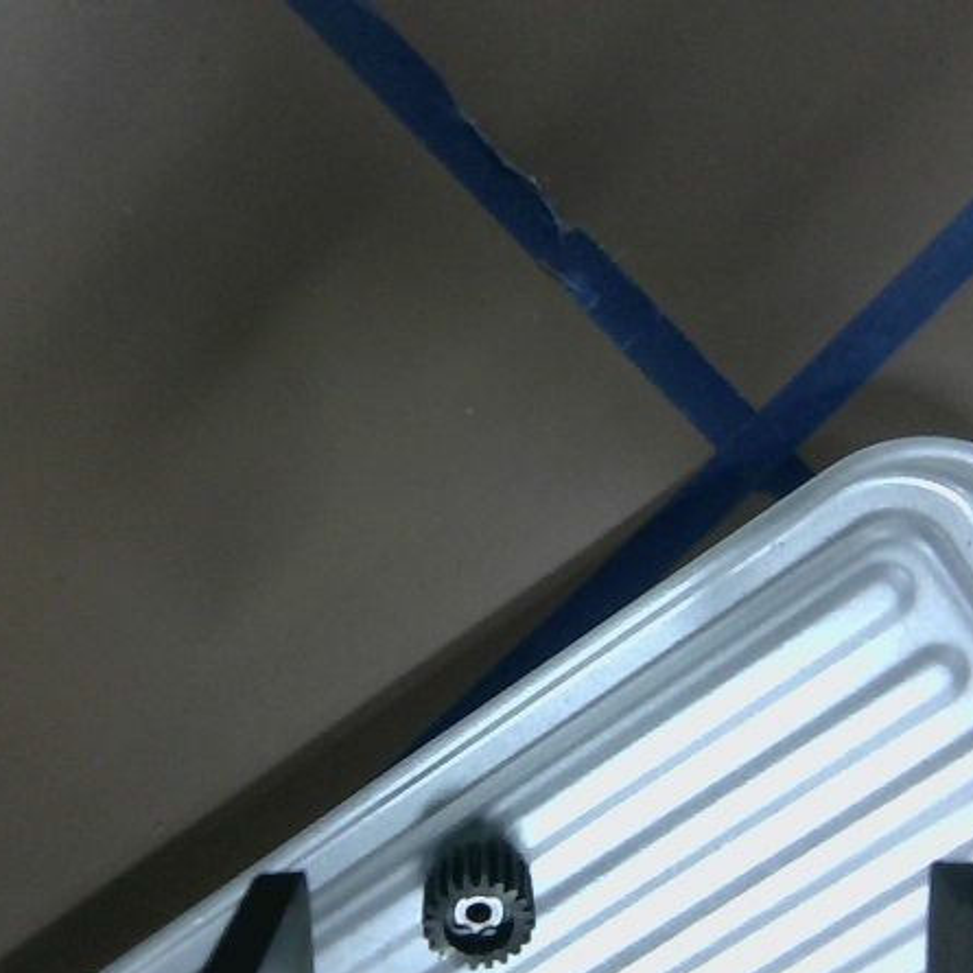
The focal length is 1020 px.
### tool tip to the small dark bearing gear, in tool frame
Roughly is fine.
The move is 2 centimetres to the left, 2 centimetres down and 4 centimetres forward.

